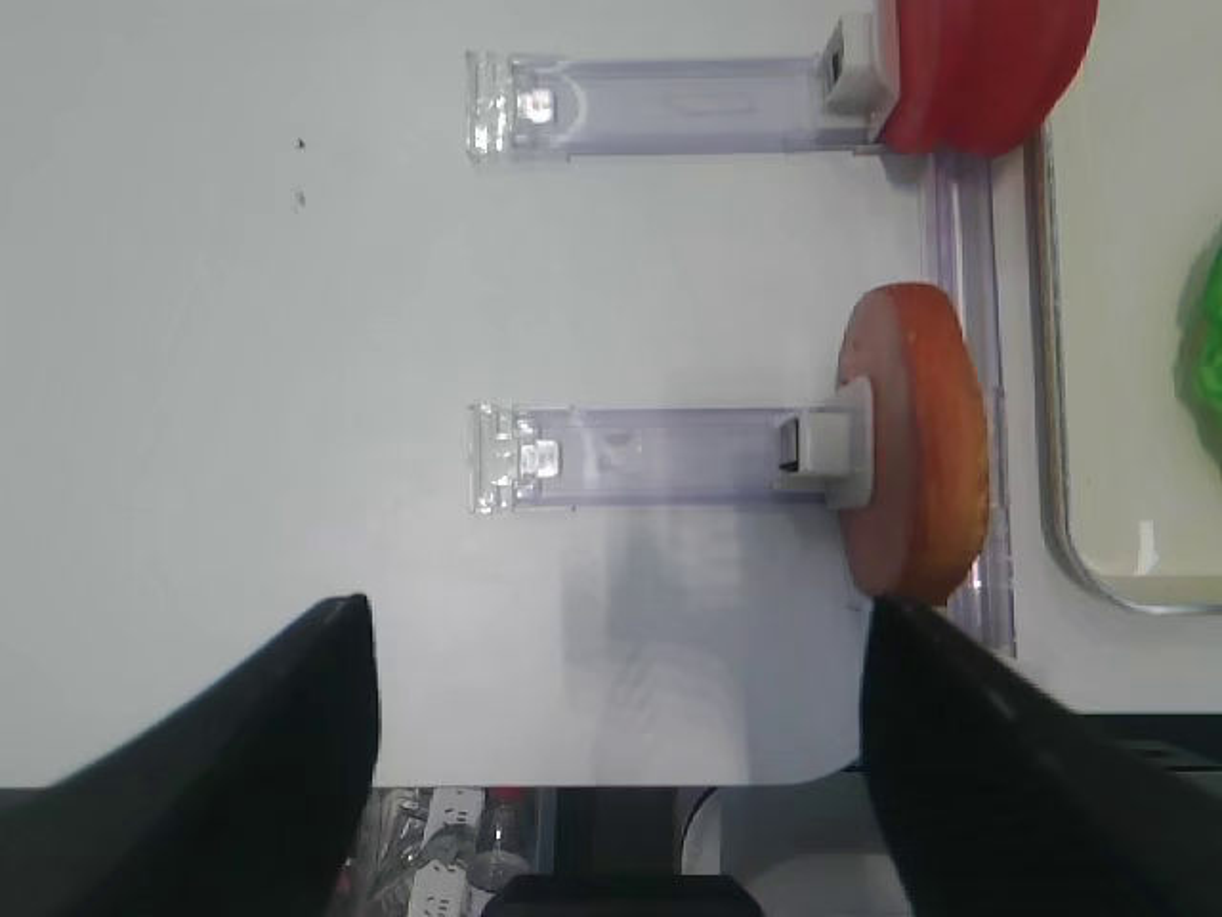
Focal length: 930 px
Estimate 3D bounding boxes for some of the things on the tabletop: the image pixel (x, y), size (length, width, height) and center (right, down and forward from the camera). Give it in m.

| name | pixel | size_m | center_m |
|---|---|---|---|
| clear plastic rail | [821, 455] | [0.127, 0.036, 0.049] | [0.015, -0.002, 0.309] |

